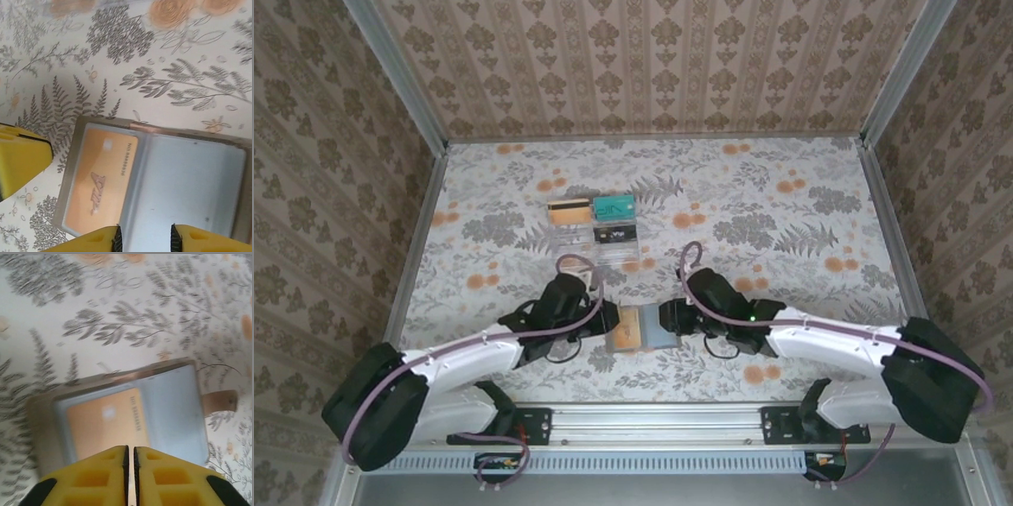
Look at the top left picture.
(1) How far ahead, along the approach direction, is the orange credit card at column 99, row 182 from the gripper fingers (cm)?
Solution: 9 centimeters.
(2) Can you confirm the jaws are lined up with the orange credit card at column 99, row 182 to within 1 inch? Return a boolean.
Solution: False
